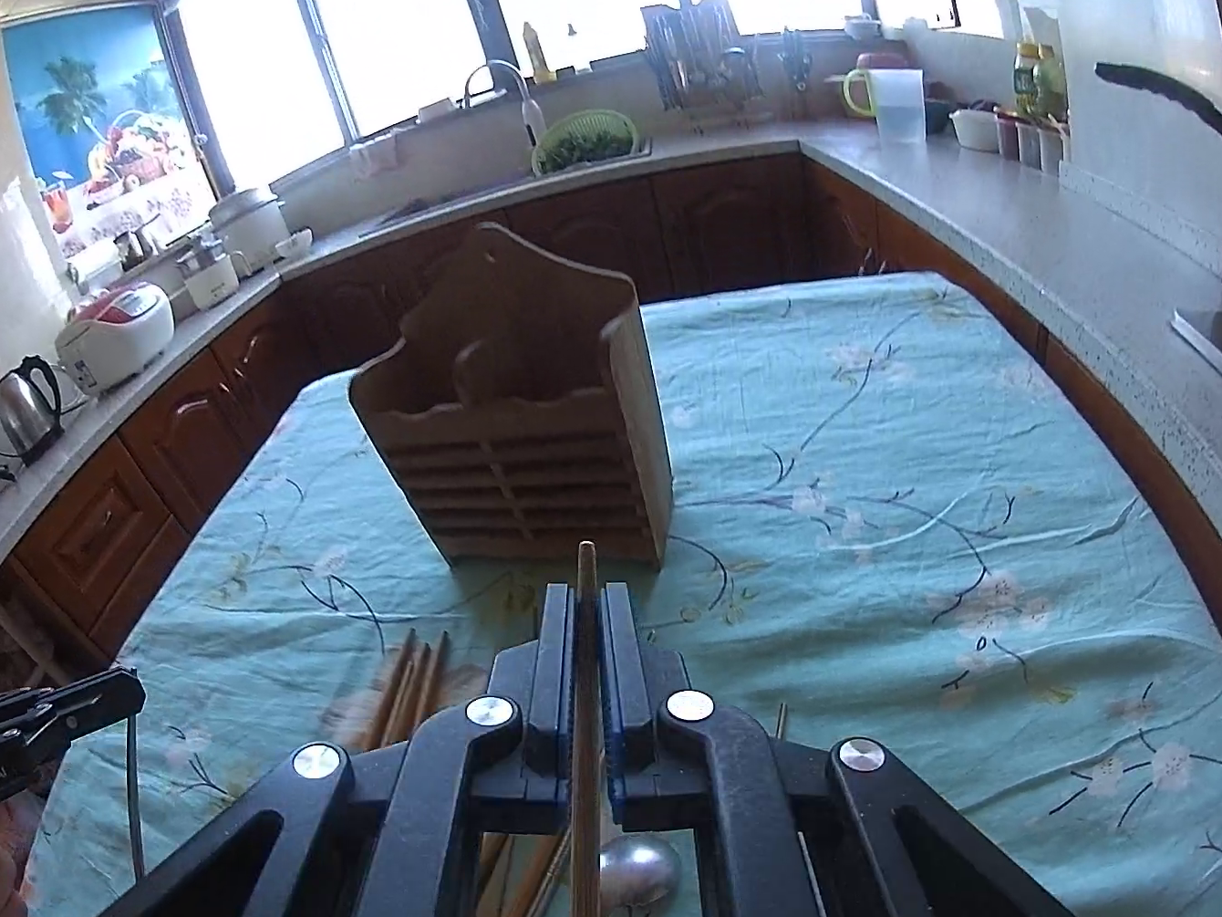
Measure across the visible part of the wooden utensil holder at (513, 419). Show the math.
Actual size ≈ 18.1 cm
Edges: (508, 558), (514, 236)
Size in pixels = √((514 - 508)² + (558 - 236)²) = 322 px
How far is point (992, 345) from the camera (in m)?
0.371
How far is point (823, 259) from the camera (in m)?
1.108
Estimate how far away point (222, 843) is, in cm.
4.2
